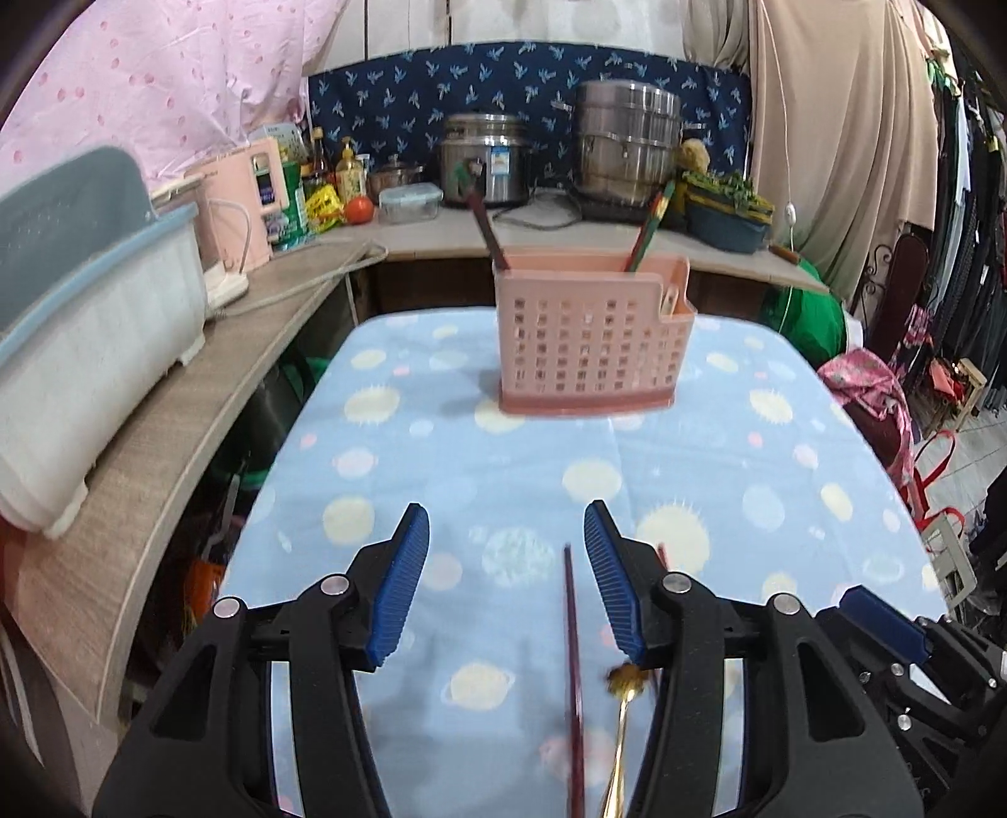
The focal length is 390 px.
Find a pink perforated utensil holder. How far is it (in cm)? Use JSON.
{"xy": [592, 339], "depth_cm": 32.3}
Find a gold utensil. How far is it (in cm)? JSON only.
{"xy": [627, 680], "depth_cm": 18.5}
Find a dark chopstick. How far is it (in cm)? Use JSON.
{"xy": [568, 555], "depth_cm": 26.4}
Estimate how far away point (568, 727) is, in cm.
17.0
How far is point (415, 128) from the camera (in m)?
0.968
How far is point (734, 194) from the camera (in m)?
0.636
